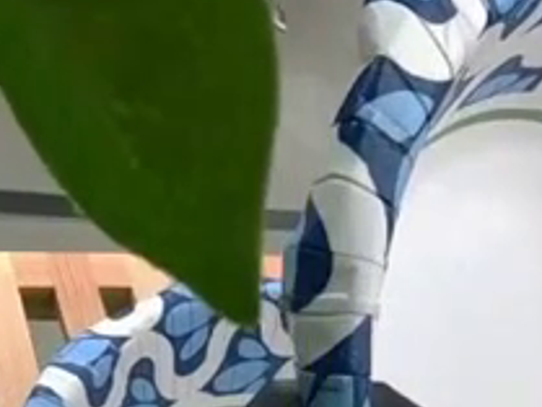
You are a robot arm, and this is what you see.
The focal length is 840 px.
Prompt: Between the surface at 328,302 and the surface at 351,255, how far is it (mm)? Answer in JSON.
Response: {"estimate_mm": 6}

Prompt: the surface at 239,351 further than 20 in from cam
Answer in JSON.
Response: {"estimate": false}

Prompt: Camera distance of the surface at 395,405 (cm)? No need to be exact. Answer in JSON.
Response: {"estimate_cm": 9}

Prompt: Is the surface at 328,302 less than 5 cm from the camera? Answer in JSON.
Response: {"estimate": false}

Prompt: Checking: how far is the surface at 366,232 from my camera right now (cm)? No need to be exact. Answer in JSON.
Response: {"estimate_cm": 10}

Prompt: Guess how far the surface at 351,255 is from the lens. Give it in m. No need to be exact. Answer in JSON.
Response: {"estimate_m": 0.10}

